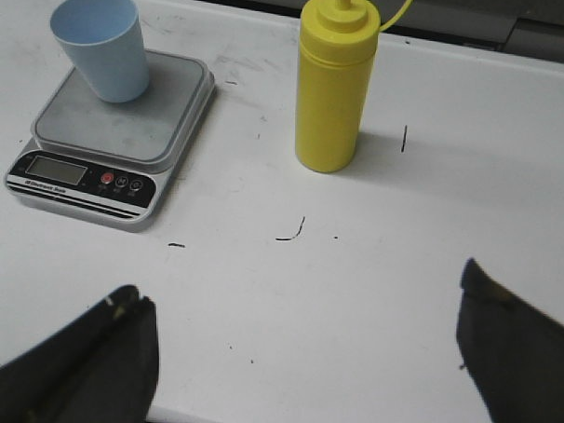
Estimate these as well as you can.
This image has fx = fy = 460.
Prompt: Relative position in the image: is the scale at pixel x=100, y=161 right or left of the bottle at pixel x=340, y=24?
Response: left

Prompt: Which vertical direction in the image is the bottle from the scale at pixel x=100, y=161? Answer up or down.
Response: up

